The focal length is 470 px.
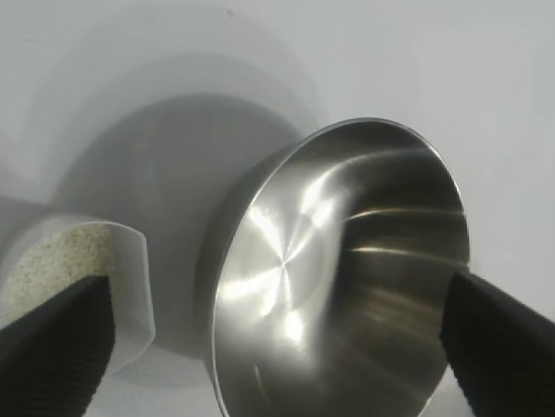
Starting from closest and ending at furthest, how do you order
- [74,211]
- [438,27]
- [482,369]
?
[482,369], [74,211], [438,27]

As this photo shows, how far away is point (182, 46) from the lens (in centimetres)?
31.2

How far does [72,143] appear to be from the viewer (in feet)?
0.93

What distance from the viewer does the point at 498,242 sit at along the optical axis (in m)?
0.53

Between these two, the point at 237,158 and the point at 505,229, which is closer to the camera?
the point at 237,158

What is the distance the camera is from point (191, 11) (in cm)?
31.3

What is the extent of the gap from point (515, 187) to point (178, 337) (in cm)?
41.1

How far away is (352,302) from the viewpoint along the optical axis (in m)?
0.36

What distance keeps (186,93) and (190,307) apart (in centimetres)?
14.8

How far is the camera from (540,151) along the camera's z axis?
1.825ft

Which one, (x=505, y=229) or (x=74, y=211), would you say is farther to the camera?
(x=505, y=229)

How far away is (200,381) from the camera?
0.35 meters

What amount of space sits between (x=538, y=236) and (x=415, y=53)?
0.31 metres

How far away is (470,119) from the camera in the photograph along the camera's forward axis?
476 mm

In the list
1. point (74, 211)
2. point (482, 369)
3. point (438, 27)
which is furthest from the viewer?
point (438, 27)

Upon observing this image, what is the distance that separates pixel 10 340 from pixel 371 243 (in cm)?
29.2

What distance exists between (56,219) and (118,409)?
136 millimetres

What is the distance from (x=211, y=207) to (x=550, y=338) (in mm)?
269

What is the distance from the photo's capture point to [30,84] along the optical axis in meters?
0.27

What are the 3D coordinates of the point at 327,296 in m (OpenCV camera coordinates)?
(0.039, 0.067, 0.365)

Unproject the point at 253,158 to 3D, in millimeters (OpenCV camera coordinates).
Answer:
(-18, -37, 348)

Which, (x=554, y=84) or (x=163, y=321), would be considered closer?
(x=163, y=321)

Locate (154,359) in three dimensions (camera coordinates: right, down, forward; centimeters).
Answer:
(-8.4, 10.3, 32.7)
